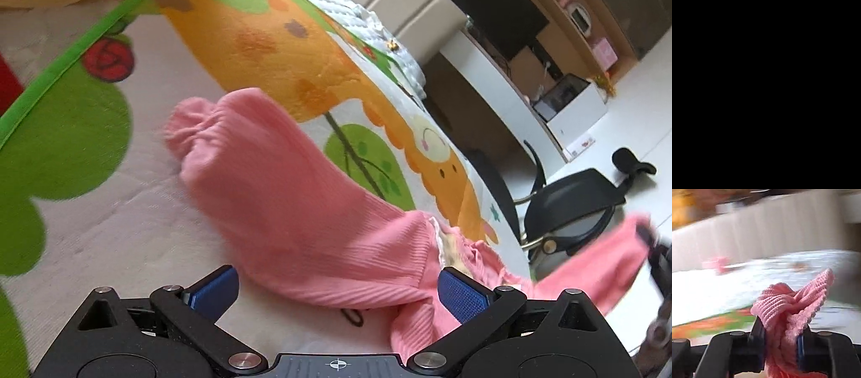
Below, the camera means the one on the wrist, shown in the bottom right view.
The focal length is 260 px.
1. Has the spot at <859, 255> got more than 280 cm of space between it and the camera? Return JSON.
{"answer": false}
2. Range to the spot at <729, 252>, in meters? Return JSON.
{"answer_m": 1.638}
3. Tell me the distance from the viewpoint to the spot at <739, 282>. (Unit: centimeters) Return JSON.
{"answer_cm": 118.0}
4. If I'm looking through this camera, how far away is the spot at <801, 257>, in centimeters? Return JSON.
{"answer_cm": 123.8}
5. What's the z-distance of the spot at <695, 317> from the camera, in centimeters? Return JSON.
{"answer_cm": 88.0}
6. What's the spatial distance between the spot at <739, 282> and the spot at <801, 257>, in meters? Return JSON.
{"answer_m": 0.313}
